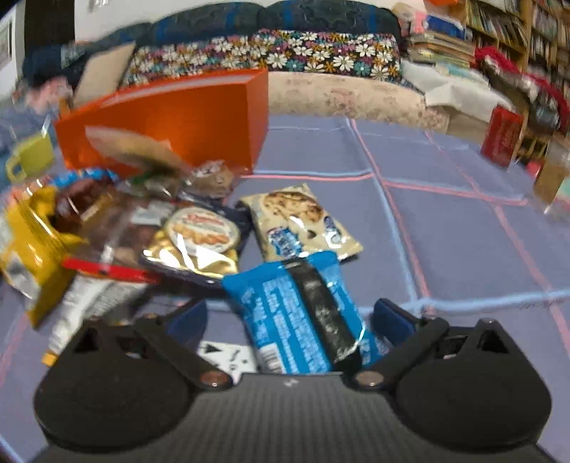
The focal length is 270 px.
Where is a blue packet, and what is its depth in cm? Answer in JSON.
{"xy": [301, 332], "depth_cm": 10.8}
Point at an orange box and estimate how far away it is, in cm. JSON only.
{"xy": [210, 116], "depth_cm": 23.7}
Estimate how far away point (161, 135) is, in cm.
24.7
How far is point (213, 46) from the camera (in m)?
1.092
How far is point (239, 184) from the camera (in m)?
0.266
